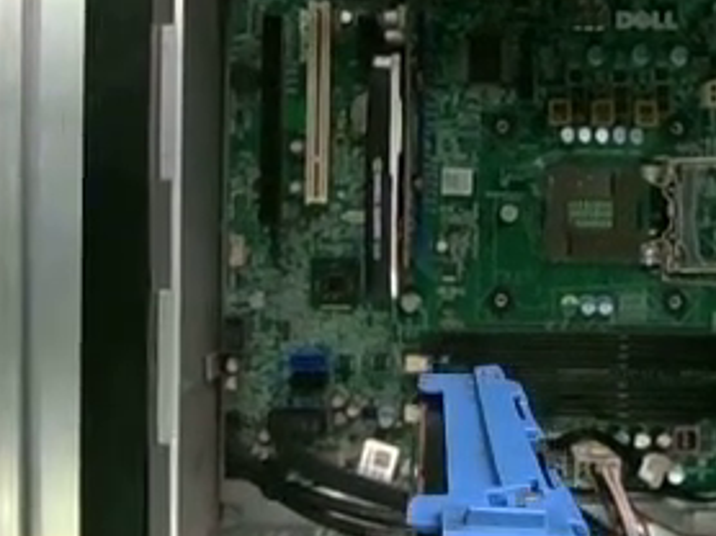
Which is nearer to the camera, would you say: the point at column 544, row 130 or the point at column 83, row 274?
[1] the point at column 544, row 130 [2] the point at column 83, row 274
[2]
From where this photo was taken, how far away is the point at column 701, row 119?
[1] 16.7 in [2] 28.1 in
[1]
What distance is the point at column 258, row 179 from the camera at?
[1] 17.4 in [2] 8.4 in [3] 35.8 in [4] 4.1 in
[1]
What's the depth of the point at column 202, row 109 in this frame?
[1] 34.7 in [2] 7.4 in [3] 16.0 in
[3]
